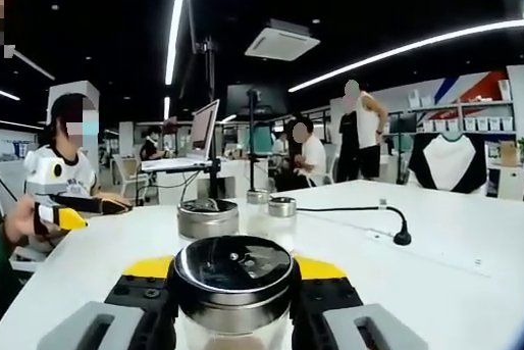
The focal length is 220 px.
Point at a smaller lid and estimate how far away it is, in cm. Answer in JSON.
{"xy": [282, 207], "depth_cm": 31.5}
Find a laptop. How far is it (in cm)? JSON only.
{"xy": [201, 149], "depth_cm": 87.8}
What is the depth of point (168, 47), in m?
2.811
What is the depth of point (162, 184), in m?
1.804
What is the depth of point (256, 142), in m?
2.007
